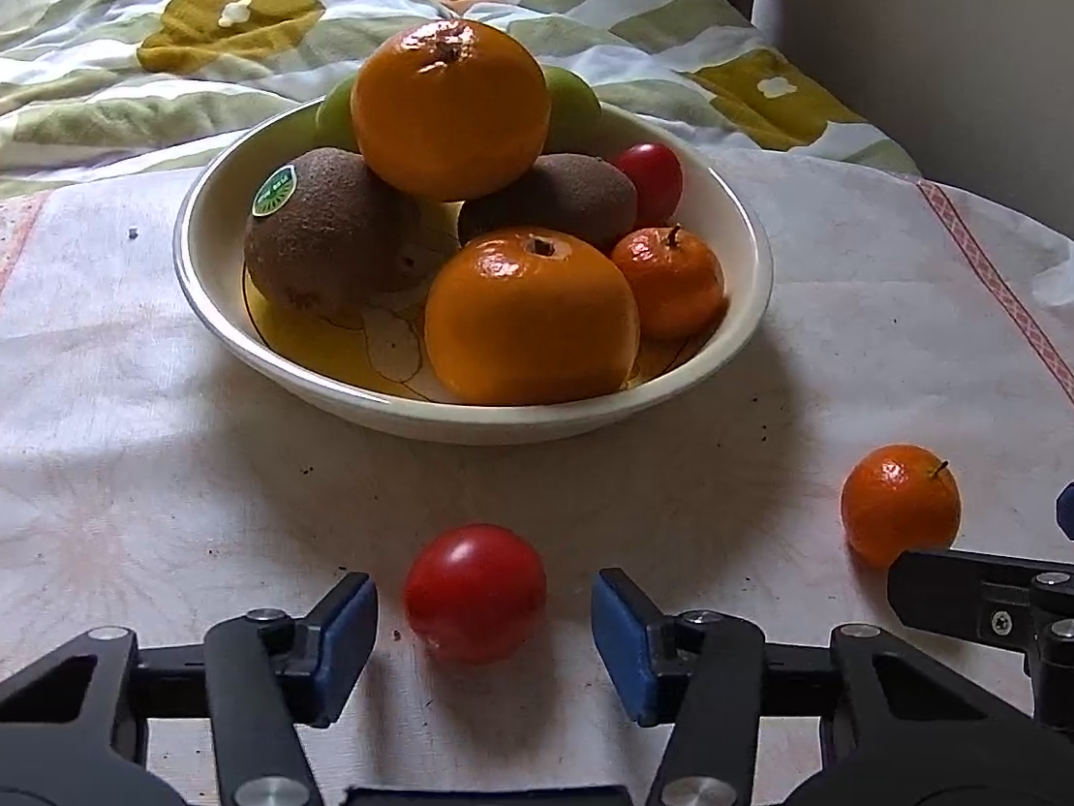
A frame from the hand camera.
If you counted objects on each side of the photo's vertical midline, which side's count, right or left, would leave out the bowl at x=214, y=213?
right
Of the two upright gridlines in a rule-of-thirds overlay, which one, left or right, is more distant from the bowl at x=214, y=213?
right
